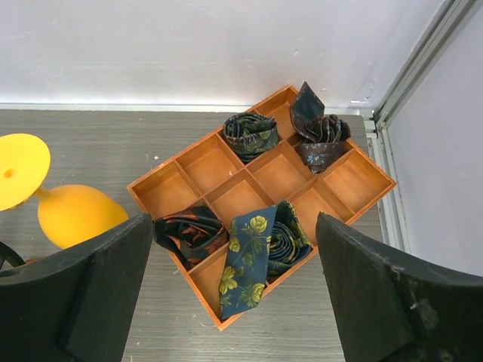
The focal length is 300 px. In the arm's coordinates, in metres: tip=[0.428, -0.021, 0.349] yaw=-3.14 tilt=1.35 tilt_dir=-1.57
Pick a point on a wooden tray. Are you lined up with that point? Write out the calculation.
Wooden tray: pixel (207, 175)
Spot straight below the gripper: (236, 294)
Error right in the picture ≈ -0.053 m
Error up in the picture ≈ 0.203 m
Picture right, in the arm's axes = (cos(yaw), sin(yaw)) = (cos(-3.14), sin(-3.14)) = (-1.000, -0.002)
Picture up, in the arm's axes = (-sin(yaw), cos(yaw)) = (0.002, -1.000)
Move = error right × picture right + error up × picture up = -0.053 × (-1.000, -0.002) + 0.203 × (0.002, -1.000) = (0.053, -0.203) m
Target = tip + move = (0.428, -0.021) + (0.053, -0.203) = (0.481, -0.224) m
Length of the move = √(0.053² + (-0.203)²) = 0.210 m
Lined up (within 0.02 m)? 0.210 ≥ 0.02, so no
